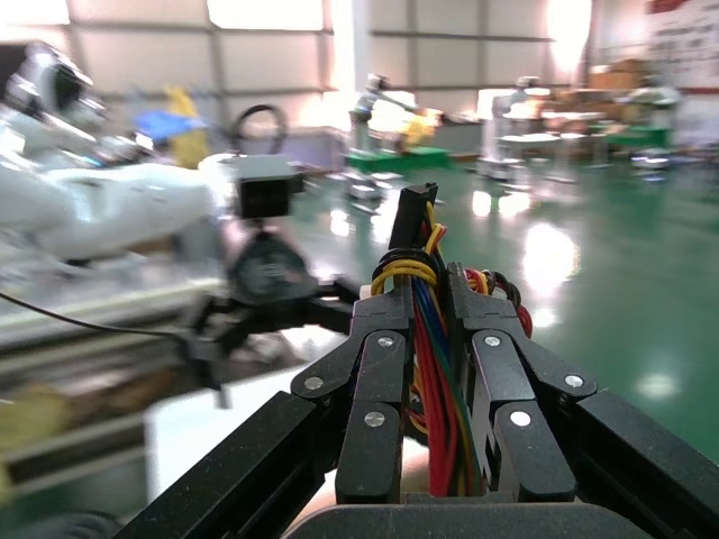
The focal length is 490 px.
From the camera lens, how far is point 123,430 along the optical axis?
1477 mm

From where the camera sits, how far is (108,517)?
3.659 feet

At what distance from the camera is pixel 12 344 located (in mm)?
1321

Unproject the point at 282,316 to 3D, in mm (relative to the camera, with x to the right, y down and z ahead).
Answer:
(-57, 35, 374)

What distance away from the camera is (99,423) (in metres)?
1.500

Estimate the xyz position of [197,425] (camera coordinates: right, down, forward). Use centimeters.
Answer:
(-34.8, 33.6, 108.1)

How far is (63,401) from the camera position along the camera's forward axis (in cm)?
159.5

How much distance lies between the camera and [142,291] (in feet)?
4.727

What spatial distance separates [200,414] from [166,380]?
67.9 centimetres

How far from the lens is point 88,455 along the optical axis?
1.463 m

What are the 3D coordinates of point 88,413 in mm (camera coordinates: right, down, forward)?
(-834, 446, 1566)

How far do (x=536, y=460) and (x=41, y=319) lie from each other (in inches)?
61.01

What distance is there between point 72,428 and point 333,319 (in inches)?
57.40

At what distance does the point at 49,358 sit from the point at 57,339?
0.055 meters

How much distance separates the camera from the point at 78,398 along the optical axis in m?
1.653

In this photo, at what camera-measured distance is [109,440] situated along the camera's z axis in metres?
1.472
